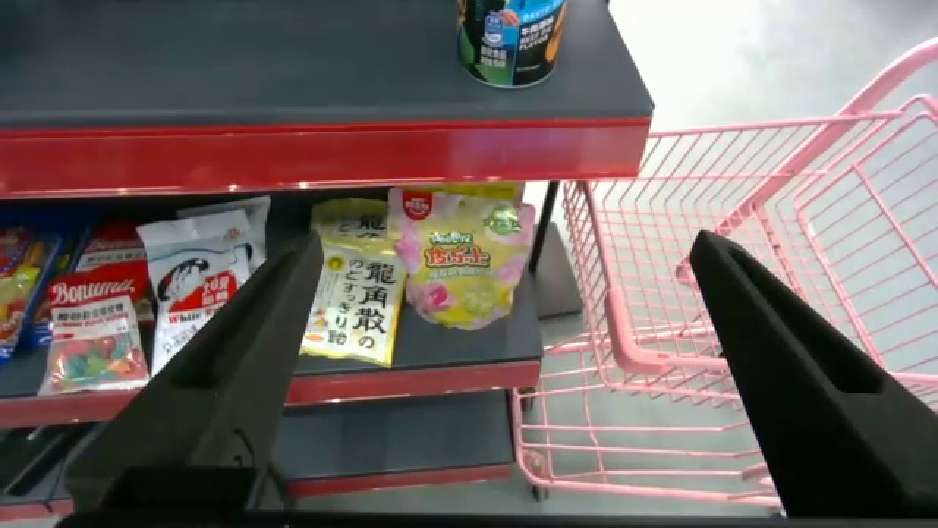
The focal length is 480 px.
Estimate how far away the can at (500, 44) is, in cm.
29.5
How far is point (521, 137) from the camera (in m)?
0.299
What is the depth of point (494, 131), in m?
0.295
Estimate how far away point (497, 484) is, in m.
1.038
